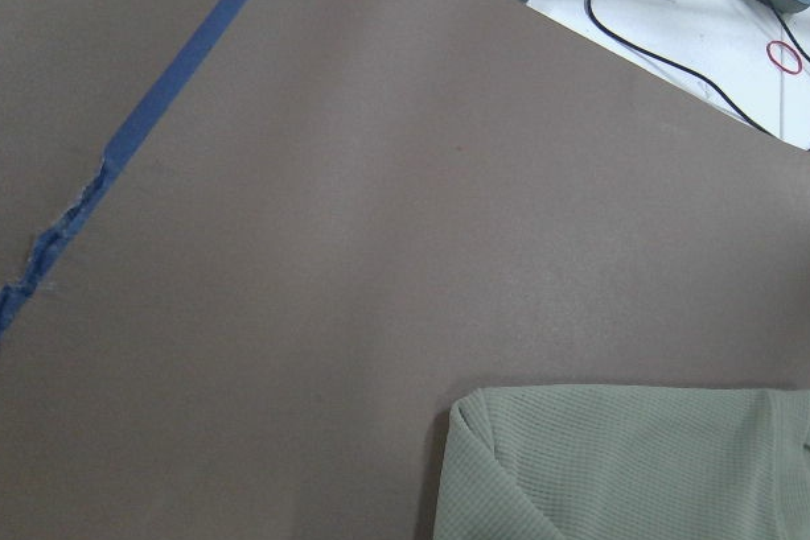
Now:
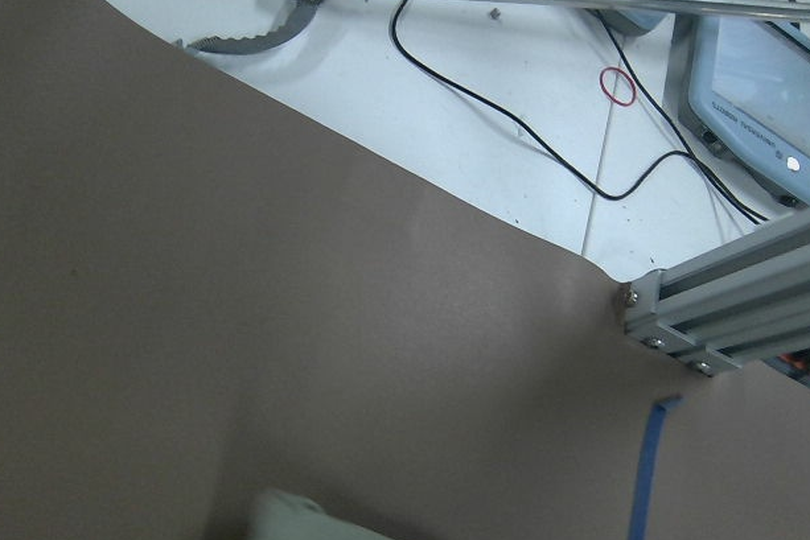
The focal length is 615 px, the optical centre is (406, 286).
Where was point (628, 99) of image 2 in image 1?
[795, 68]
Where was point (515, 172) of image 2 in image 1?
hidden
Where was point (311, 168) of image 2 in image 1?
[606, 81]
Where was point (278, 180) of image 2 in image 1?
[584, 89]
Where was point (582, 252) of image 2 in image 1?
hidden
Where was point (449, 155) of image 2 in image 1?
hidden
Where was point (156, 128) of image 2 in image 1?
[491, 46]
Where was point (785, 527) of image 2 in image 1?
out of view
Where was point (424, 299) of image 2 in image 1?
[714, 190]
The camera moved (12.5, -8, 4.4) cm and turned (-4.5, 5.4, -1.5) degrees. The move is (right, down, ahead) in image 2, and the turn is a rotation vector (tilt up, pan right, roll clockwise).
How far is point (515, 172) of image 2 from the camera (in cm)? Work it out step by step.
In image 1: hidden, so can't triangulate
Depth by eye ≈ 48.7 cm
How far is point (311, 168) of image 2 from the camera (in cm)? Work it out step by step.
In image 1: (606, 81)
Lens distortion: small
Corrected for the turn = (606, 81) rotated by (4.5, -5.4, 1.5) degrees = (554, 37)
Shift in x = 554 − 311 = 243 px
Pixels from centre = 554 − 406 = 148 px
Depth = (focal length × move right − pixels from centre × move ahead) / shift = (615 × 12.5 − 148 × 4.4) / 243 = (7687.5 − 651.2) / 243 = 7036.3 / 243 = 29.0 cm
